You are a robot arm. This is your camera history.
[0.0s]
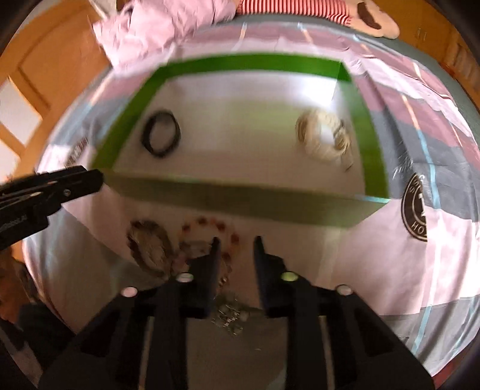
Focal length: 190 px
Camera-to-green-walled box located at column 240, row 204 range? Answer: 14.9 centimeters
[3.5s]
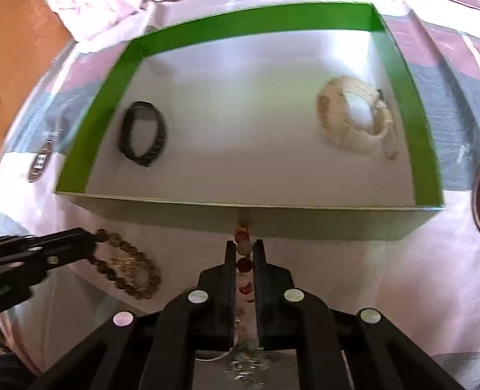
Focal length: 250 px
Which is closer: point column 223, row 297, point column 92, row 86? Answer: point column 223, row 297
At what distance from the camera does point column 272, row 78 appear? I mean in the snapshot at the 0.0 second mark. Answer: 22.7 centimeters
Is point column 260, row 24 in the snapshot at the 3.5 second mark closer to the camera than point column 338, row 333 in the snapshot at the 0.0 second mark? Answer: no
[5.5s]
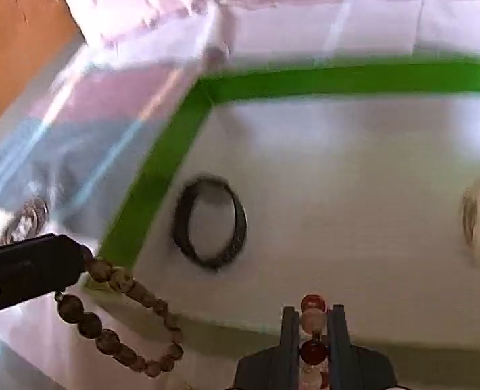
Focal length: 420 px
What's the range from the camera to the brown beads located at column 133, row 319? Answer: 24.2 centimeters
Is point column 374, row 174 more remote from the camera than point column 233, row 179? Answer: no
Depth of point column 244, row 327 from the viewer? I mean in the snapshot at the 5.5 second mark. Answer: 18.2 centimeters
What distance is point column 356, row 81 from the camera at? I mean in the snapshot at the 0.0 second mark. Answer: 24.8 centimeters
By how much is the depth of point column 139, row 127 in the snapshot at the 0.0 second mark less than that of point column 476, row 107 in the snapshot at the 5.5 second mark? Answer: 4.9 centimeters
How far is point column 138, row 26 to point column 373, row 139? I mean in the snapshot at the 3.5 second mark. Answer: 52.5 centimeters
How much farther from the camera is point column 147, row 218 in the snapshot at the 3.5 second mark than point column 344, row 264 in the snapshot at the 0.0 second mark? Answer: 3.5 centimeters
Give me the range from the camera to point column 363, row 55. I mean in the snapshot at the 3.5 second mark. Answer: 21.7 centimeters
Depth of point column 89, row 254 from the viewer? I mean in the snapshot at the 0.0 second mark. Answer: 18.7 centimeters
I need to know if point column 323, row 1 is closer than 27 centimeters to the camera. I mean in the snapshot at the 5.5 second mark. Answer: no
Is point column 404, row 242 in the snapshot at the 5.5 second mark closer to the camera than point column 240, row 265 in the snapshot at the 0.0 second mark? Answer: no
